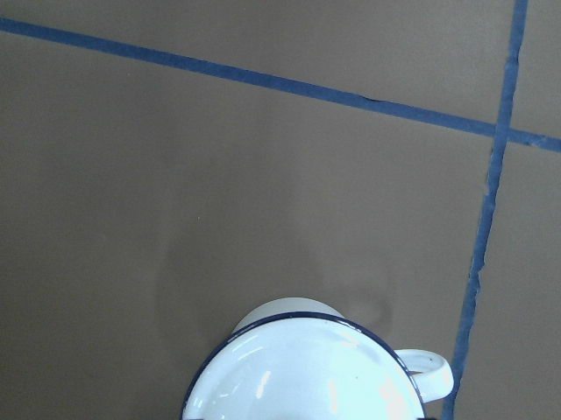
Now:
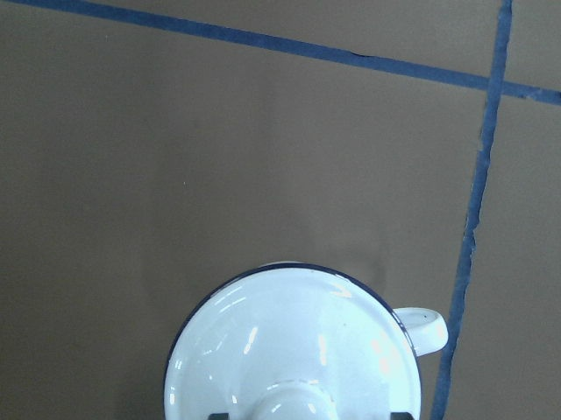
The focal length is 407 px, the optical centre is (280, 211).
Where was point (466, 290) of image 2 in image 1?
[470, 331]
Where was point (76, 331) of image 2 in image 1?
[88, 359]
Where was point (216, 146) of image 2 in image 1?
[230, 183]
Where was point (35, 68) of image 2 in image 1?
[60, 102]
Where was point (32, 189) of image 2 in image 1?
[52, 218]
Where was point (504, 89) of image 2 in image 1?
[510, 136]
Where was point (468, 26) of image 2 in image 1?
[476, 75]
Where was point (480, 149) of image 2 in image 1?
[486, 193]
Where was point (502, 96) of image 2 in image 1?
[508, 143]
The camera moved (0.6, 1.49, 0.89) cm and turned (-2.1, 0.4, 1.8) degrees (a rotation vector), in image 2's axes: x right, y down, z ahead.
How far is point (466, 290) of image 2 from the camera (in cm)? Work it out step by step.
Match in image 1: (470, 331)
Lens distortion: small
With the camera's turn undone = (470, 331) rotated by (2.1, -0.4, -1.8) degrees = (468, 309)
Disparity in y = 309 - 290 = 19 px
Pixels from centre = 309 - 211 = 98 px
Depth = (focal length * move down - pixels from centre * move ahead) / disparity = (407 * 1.49 - 98 * 0.89) / 19 = (606.43 - 87.22) / 19 = 519.21 / 19 = 27.3 cm
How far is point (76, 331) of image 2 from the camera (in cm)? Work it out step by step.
Match in image 1: (88, 359)
Lens distortion: small
With the camera's turn undone = (88, 359) rotated by (2.1, -0.4, -1.8) degrees = (91, 349)
Disparity in y = 349 - 331 = 18 px
Pixels from centre = 349 - 211 = 138 px
Depth = (focal length * move down - pixels from centre * move ahead) / disparity = (407 * 1.49 - 138 * 0.89) / 18 = (606.43 - 122.82) / 18 = 483.61 / 18 = 26.9 cm
